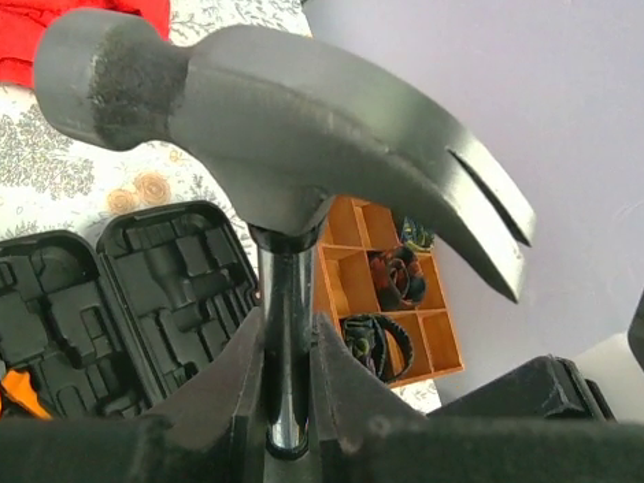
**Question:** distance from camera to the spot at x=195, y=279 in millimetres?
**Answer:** 503 mm.

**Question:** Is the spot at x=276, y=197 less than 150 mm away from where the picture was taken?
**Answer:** Yes.

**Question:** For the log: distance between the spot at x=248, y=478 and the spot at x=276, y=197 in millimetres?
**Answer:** 45 mm.

